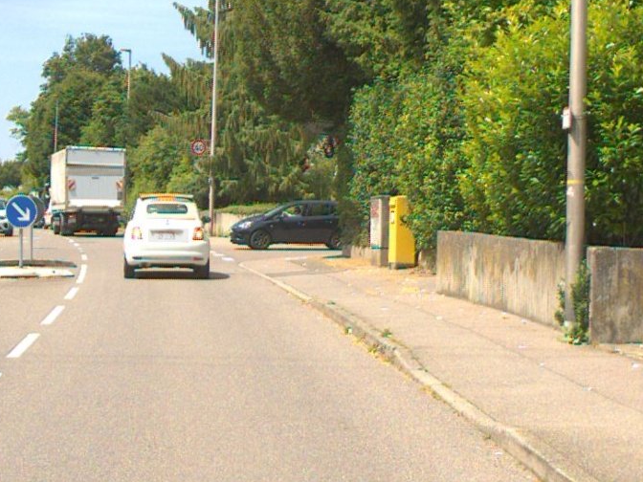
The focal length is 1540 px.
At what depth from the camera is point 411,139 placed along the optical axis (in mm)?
28029

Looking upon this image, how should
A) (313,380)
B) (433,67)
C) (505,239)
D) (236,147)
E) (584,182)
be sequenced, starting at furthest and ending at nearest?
(236,147) → (433,67) → (505,239) → (584,182) → (313,380)

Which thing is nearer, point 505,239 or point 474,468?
point 474,468

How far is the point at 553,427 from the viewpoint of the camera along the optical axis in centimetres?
948

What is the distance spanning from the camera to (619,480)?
7663 millimetres

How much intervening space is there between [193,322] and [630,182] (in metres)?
5.81

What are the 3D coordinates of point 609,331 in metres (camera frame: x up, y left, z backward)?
(-0.83, -2.78, -15.07)

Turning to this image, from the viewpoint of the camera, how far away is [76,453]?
9.08 meters

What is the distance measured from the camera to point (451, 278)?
72.8ft

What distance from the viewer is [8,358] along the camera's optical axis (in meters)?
14.5

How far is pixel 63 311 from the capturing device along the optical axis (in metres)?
20.3

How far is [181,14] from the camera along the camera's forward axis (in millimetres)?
65073

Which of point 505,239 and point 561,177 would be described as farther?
point 505,239

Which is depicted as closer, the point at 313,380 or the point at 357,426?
the point at 357,426

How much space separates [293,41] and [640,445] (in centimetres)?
2435

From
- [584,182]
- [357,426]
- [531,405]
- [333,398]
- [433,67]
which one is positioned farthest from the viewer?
[433,67]

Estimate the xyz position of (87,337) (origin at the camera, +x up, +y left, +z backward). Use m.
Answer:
(-0.98, 2.53, -16.64)

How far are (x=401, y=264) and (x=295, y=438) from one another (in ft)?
63.6

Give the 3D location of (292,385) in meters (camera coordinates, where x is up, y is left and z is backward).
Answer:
(-1.10, 0.24, -12.41)

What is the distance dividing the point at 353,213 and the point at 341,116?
2225mm

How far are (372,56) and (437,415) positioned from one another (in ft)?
65.2

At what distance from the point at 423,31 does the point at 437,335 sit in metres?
14.3

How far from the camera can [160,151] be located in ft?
241
